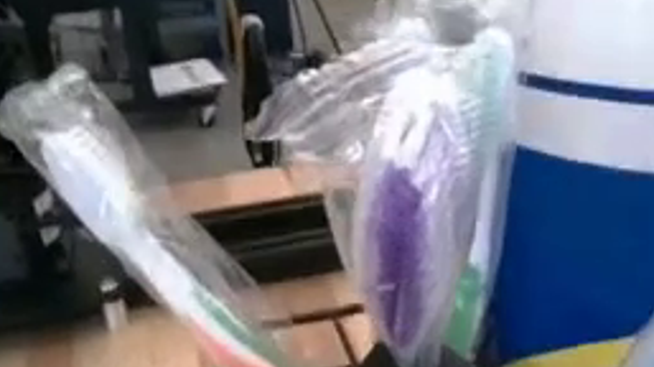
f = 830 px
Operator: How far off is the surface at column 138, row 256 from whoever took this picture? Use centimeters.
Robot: about 20.6 centimeters
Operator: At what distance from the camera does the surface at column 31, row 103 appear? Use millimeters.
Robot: about 212 millimeters
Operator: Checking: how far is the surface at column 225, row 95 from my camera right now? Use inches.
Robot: about 138.9 inches
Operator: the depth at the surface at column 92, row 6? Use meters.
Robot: about 0.862 meters
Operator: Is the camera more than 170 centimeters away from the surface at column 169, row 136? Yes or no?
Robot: yes
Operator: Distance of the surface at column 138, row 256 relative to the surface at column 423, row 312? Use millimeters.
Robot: about 122 millimeters
